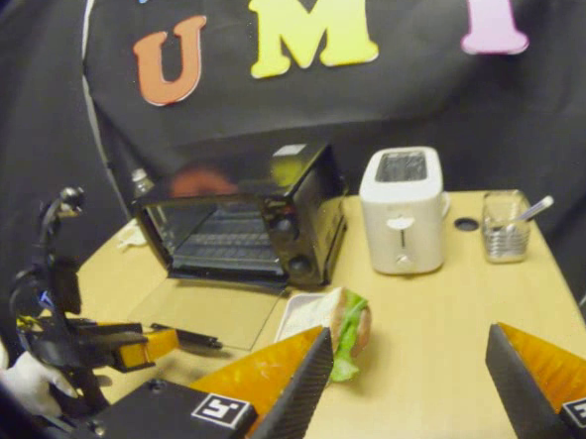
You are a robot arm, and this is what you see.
The z-distance from the camera to point (249, 218) is 65.2 centimetres.
Seen from the camera, point (306, 252) lies at a depth of 46.3 centimetres.
Relative to the camera, point (170, 295) sits at a depth of 58.7 centimetres.
Of point (228, 387) and point (206, 190), the camera is closer to point (228, 387).
Measured from the camera, point (365, 370) is 34.4 centimetres away.
The z-distance from the camera to point (544, 373) is 7.5 centimetres.
